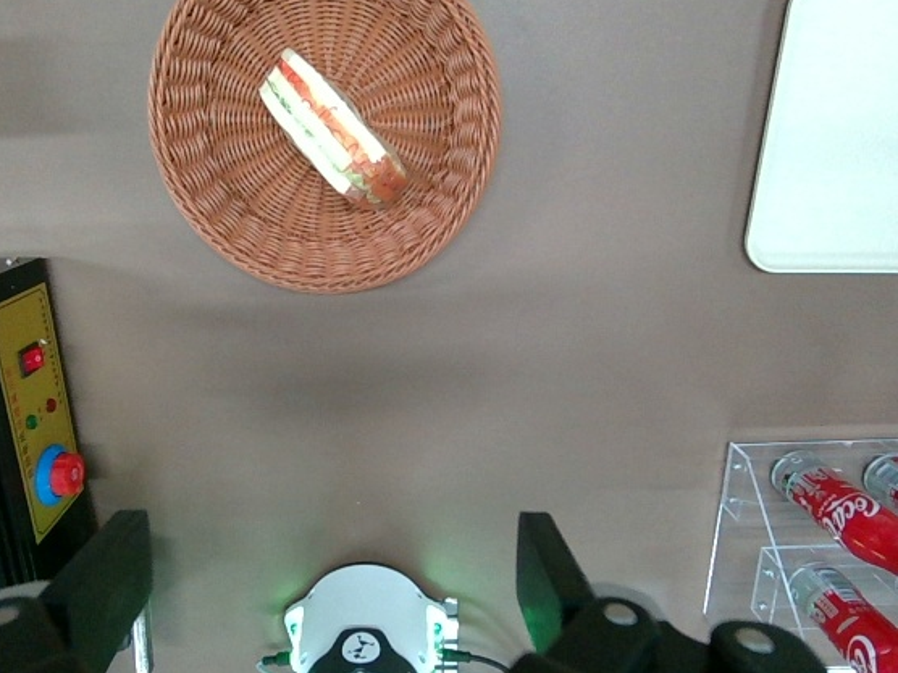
To point right at the sandwich, I need to shift 26 mm left and 145 mm up.
The approach-axis offset between the TCP and the sandwich is 344 mm.
